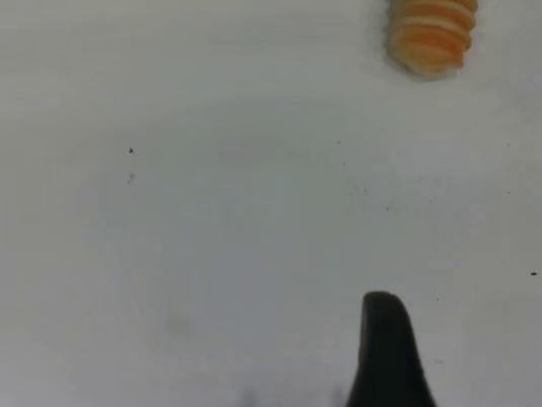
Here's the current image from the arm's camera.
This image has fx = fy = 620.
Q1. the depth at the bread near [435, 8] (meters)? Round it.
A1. 0.44m

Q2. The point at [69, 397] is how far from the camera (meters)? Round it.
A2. 0.41m

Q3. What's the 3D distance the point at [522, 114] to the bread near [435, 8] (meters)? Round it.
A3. 0.10m

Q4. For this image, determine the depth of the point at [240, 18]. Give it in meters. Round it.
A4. 0.49m

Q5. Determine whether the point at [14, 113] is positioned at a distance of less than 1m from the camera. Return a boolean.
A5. true

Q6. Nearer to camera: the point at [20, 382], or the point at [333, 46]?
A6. the point at [20, 382]

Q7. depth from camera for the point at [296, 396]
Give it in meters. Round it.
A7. 0.40m

